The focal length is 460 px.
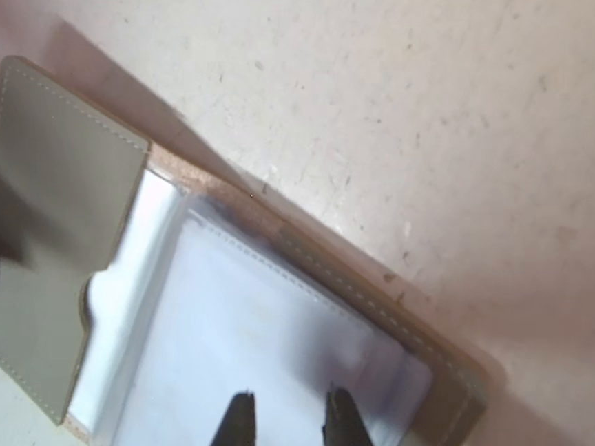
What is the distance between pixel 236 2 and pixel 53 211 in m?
0.085

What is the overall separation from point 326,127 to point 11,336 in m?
0.137

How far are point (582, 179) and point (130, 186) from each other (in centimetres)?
10.8

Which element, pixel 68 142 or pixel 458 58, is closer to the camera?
pixel 458 58

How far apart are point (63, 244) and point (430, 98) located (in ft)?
0.383

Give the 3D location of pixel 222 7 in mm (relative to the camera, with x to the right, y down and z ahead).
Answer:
(-19, -52, 112)

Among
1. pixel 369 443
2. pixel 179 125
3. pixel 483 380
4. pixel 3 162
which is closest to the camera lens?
pixel 369 443

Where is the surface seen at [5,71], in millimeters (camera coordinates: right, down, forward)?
(-91, -45, 138)

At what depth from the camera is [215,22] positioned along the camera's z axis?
11.5cm

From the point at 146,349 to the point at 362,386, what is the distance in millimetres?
63

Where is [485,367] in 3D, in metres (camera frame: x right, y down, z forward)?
(0.040, 0.028, 0.104)

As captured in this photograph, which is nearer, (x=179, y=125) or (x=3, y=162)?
(x=179, y=125)

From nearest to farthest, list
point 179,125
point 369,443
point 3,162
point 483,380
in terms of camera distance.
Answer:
point 369,443, point 483,380, point 179,125, point 3,162

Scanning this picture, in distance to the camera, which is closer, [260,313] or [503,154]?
[503,154]

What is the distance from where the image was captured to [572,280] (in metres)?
0.092

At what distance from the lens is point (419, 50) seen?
93mm

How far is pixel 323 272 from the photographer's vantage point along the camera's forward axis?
0.116 metres

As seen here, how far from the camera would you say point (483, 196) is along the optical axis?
0.095 metres

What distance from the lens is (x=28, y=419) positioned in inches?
7.77

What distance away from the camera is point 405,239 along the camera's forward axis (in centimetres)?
10.6

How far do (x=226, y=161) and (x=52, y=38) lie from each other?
7.8 cm

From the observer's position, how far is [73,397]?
0.162m

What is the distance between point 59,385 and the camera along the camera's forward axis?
0.532 feet
